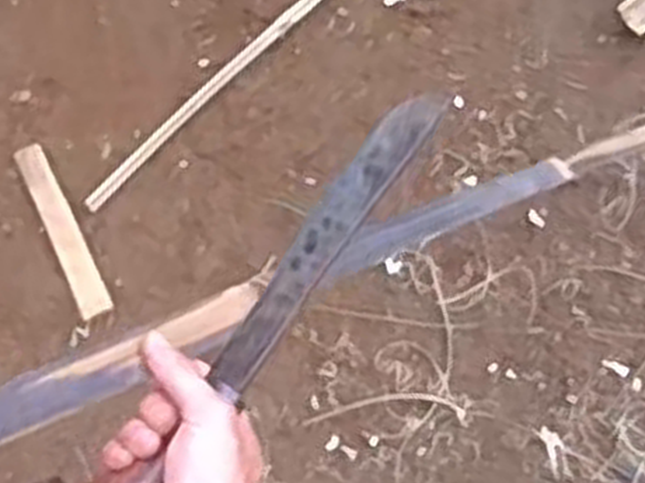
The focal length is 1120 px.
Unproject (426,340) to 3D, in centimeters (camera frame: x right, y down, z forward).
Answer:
(15.2, 14.5, 163.1)

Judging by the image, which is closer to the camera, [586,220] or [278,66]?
[586,220]

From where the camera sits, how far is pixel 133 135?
5.925ft

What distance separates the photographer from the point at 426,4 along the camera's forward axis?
1.896m

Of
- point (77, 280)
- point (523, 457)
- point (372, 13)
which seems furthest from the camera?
point (372, 13)

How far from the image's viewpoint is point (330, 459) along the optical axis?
1.549 meters

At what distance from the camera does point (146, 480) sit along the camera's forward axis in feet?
1.878

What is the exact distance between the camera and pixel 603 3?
1851 mm

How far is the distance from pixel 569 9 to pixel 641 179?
34.2 centimetres

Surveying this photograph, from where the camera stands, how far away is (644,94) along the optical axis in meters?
1.779

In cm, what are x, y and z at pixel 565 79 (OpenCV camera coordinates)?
(38.9, -26.0, 179.6)

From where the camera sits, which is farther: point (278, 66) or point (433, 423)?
point (278, 66)

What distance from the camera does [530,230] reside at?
169.1 centimetres

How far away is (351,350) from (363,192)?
3.106 feet

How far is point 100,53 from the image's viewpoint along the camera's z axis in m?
1.876

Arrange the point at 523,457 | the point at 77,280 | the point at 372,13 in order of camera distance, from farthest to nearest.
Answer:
the point at 372,13 → the point at 77,280 → the point at 523,457

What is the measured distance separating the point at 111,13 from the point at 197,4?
147 mm

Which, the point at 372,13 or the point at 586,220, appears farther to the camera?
the point at 372,13

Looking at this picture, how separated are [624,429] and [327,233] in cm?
99.8

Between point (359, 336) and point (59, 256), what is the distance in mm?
478

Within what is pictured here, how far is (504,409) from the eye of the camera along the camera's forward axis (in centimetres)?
157.0

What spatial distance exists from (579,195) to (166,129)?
2.166ft

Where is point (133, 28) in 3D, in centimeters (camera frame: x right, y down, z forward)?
(-31.8, -35.9, 189.9)
